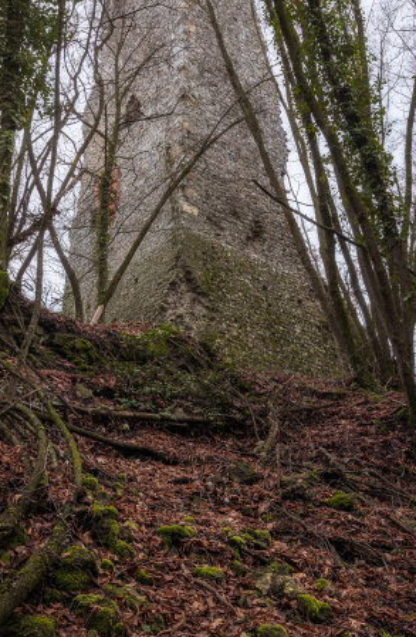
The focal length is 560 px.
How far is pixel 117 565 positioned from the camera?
8.76 feet

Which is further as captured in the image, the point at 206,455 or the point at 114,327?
the point at 114,327

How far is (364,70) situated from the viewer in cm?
760

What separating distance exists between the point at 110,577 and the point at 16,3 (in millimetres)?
7342

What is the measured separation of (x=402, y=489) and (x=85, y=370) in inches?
133

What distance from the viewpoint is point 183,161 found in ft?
37.5

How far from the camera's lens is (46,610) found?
217 cm

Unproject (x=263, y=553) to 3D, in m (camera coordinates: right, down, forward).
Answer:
(0.31, 1.29, 3.17)

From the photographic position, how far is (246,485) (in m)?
4.38

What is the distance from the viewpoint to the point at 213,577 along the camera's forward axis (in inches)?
110

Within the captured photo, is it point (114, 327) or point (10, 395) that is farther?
point (114, 327)

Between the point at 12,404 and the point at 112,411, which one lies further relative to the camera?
the point at 112,411

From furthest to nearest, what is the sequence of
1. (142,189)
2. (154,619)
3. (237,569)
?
(142,189)
(237,569)
(154,619)

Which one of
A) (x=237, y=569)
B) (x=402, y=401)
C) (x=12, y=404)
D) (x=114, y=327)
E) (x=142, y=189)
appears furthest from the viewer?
(x=142, y=189)

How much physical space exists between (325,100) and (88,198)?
7793 millimetres

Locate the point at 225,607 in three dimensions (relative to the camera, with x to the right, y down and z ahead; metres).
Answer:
(0.08, 1.25, 2.53)

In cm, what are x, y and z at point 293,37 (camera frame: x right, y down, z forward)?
(97, -319, 611)

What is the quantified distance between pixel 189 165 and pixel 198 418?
5706mm

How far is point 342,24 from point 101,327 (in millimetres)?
5273

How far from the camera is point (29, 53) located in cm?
729

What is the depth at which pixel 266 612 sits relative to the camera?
2.56 m

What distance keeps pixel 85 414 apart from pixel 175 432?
1015mm

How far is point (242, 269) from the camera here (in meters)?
11.6
